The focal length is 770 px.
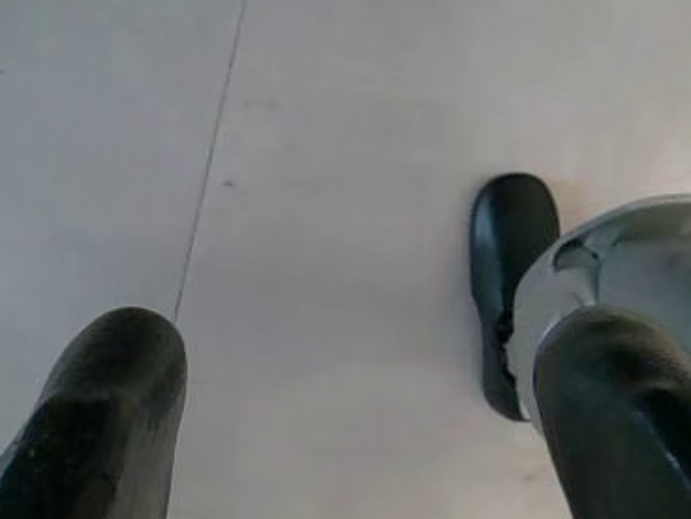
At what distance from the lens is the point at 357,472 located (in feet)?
2.10

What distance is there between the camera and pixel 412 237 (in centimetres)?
61.8

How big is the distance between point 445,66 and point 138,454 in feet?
1.86

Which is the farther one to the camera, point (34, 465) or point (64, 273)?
point (64, 273)

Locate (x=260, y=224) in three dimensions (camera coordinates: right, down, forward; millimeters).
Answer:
(-69, -27, 617)

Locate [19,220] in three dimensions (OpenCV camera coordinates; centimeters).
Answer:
(-26.8, -3.2, 62.2)

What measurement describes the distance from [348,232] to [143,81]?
20.1cm

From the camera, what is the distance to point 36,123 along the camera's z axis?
614 millimetres

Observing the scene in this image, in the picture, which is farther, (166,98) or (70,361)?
(166,98)

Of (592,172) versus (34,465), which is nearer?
(34,465)

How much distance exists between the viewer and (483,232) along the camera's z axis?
588 mm

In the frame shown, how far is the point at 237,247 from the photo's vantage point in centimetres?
61.9

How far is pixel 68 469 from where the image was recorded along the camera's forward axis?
0.204 feet

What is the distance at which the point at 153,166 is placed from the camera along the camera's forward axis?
0.62 metres

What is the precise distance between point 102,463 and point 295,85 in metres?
0.56

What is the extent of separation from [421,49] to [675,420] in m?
0.56

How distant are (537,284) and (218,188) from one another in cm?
34.3

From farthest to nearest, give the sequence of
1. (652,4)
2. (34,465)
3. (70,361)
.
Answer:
(652,4), (70,361), (34,465)

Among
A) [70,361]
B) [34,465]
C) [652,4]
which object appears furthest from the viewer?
[652,4]

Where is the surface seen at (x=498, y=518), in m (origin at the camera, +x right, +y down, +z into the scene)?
(0.131, 0.222, 0.647)

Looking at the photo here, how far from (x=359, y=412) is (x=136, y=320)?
1.809ft

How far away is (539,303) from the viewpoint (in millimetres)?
326

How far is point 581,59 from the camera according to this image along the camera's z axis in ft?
1.98
